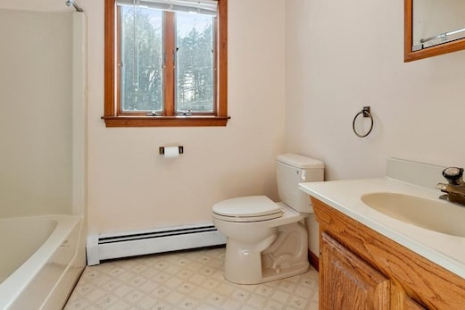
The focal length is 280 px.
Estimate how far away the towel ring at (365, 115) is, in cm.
145.6
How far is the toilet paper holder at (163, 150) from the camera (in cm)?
216.2
